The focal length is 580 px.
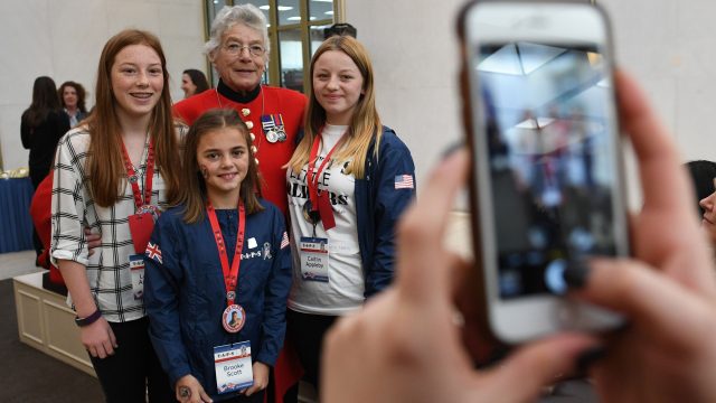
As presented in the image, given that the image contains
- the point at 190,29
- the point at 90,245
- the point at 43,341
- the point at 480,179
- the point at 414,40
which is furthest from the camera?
the point at 190,29

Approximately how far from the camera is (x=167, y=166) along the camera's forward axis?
2.16 metres

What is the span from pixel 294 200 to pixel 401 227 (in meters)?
1.91

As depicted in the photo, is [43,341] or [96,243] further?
[43,341]

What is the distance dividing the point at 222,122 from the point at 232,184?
24 centimetres

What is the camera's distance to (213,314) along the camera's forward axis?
2115 mm

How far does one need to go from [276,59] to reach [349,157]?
28.1ft

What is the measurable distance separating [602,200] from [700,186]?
7.12 feet

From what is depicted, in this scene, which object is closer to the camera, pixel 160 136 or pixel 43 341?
pixel 160 136

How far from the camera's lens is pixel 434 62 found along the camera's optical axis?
6582 millimetres

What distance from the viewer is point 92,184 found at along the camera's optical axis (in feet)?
6.66

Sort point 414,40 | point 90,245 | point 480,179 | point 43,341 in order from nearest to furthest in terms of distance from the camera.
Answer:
point 480,179 < point 90,245 < point 43,341 < point 414,40

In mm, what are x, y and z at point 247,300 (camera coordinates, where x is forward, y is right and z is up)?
(2180, -411, -369)

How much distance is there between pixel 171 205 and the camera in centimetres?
216

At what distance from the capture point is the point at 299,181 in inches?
90.7

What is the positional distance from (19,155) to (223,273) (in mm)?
8910

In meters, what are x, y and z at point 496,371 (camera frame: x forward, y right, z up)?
(0.47, 0.11, -0.14)

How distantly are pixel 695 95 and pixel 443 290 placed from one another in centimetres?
504

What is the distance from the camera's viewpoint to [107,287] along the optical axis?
209 centimetres

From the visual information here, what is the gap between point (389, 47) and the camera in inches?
275

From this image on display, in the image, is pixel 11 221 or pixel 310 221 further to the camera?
pixel 11 221

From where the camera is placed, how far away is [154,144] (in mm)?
2146

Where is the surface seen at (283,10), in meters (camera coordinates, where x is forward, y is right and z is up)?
(10.26, -1.31, 3.35)
